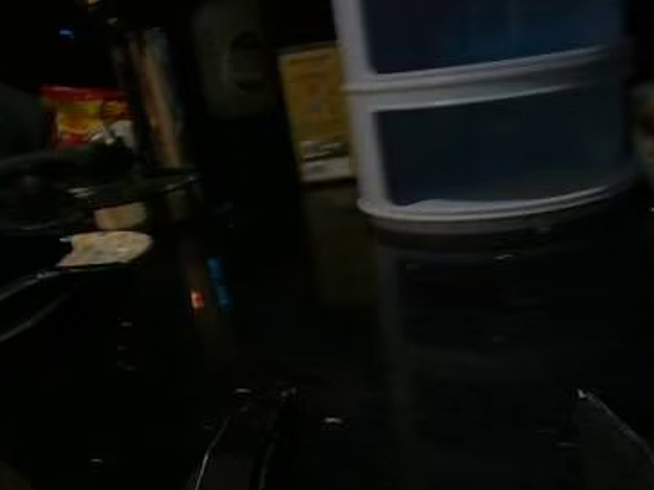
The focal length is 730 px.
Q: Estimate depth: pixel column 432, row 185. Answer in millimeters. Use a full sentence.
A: The camera depth at pixel column 432, row 185 is 576mm.
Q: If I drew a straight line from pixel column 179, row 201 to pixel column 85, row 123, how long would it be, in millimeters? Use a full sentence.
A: From pixel column 179, row 201 to pixel column 85, row 123 it is 434mm.
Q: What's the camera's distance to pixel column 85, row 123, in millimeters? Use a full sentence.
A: The distance between the lens and pixel column 85, row 123 is 1089mm.
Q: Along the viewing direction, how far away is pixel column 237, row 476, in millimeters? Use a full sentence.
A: The camera depth at pixel column 237, row 476 is 84mm.
